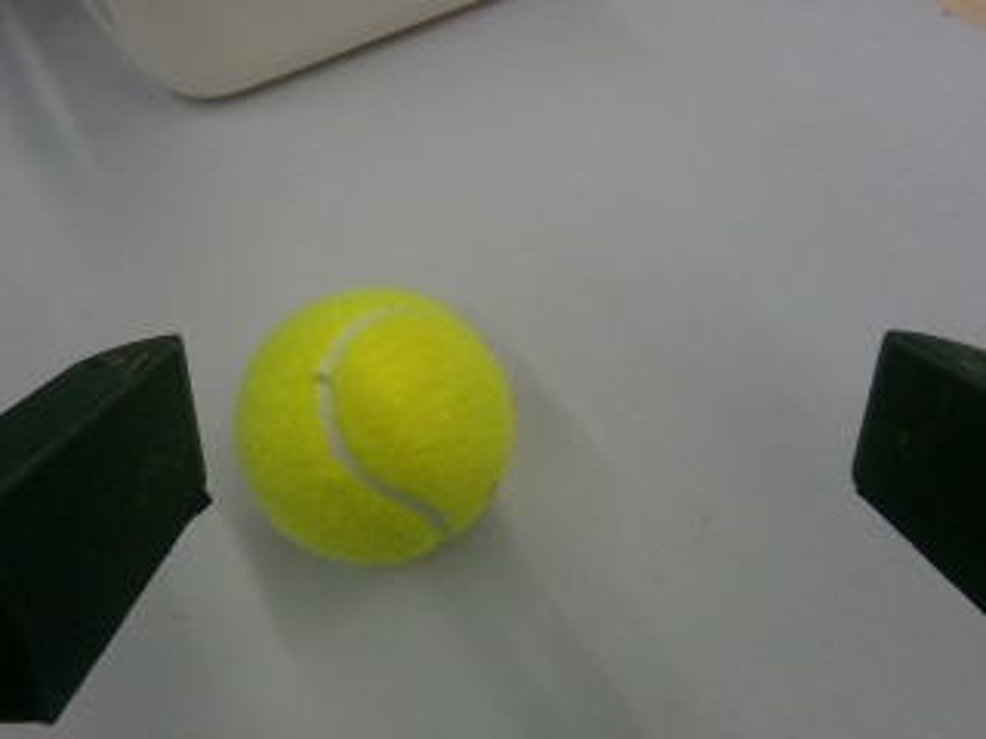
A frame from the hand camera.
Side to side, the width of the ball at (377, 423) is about 6.1 centimetres.
